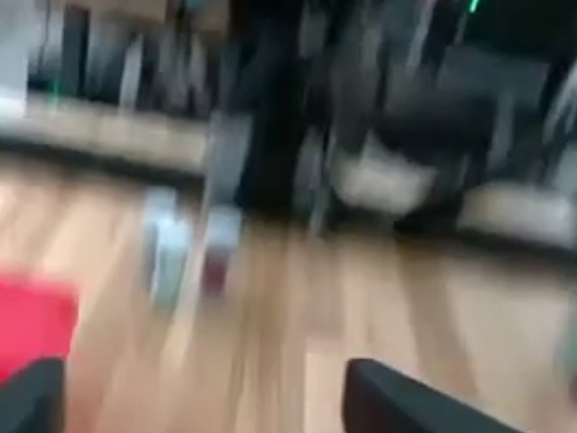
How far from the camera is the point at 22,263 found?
57.8cm

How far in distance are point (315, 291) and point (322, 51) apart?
206 mm

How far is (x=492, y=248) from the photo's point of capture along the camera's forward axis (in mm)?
774

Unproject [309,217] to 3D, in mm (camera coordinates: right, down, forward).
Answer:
(18, 2, 741)

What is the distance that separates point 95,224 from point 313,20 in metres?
0.274

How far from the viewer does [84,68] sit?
190.2 cm

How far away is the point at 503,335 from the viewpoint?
650mm

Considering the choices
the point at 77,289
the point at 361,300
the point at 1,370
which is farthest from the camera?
the point at 361,300

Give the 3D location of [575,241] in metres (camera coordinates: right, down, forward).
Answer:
(0.293, 0.029, 0.806)

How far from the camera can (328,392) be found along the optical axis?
1.709 feet

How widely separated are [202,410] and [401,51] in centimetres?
30.4

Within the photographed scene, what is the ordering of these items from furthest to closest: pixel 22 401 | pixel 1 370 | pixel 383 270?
pixel 383 270 > pixel 1 370 > pixel 22 401

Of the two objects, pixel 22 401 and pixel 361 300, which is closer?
pixel 22 401

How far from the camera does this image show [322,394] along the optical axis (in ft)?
1.694

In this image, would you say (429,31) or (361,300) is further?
(361,300)

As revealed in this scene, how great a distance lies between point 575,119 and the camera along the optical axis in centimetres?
71.1

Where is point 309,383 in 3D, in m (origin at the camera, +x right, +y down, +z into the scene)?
(0.014, 0.123, 0.526)

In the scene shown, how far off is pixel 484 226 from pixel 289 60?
0.327 m

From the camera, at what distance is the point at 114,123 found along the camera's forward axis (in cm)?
86.1

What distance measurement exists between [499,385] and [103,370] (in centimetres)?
30.7

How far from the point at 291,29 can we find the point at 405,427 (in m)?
0.513

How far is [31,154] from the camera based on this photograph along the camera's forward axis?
74.2cm

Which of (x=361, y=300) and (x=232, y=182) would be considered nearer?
(x=361, y=300)
